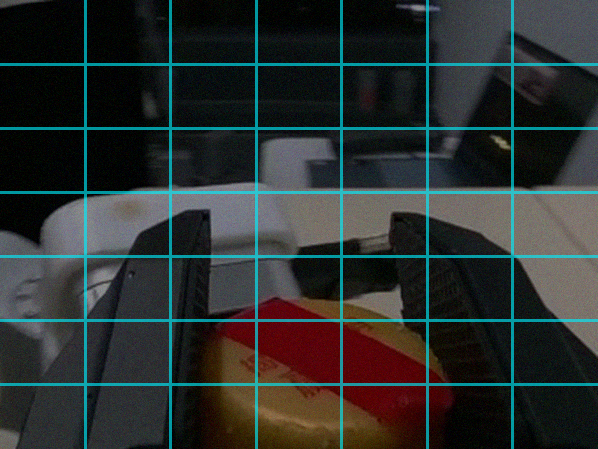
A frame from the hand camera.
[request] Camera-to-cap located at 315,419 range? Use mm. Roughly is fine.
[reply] 75
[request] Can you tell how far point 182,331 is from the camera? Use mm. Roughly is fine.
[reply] 69
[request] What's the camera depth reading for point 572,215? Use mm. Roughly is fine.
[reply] 630
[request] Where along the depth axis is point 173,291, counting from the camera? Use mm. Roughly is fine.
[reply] 74
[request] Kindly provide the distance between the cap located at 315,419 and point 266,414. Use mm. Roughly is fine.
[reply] 5
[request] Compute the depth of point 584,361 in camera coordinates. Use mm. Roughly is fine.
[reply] 72
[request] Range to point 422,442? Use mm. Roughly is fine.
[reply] 74
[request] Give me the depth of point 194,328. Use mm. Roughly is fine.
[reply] 73
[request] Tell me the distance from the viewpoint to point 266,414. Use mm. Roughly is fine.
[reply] 73
